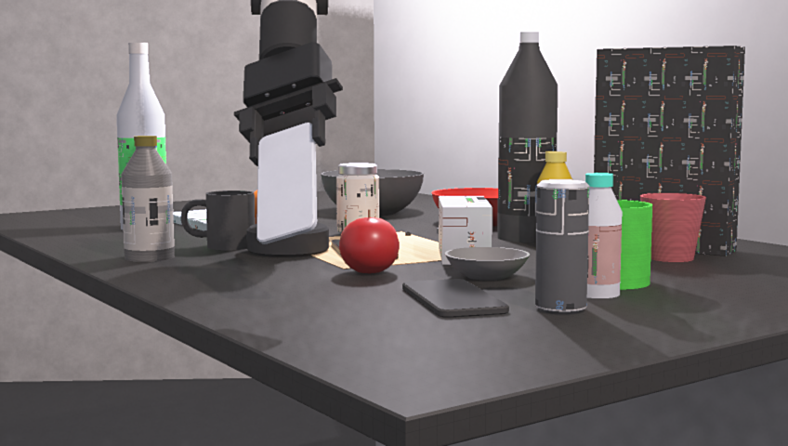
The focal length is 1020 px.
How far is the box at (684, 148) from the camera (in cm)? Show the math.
Physical size: about 20.1 cm
Edges: (594, 145), (740, 151)
Apparent size = sqrt((740 - 594)^2 + (151 - 145)^2) = 146 px
Depth = focal length * physical size / apparent size = 1020 * 20.1 / 146 = 140.4 cm
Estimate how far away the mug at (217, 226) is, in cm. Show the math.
Physical size: about 8.3 cm
Edges: (217, 191), (217, 249)
Apparent size = 249 - 191 = 58 px
Depth = focal length * physical size / apparent size = 1020 * 8.3 / 58 = 146.0 cm
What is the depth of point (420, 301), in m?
1.095
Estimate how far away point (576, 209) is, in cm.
102.3
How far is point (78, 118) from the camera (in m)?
3.643
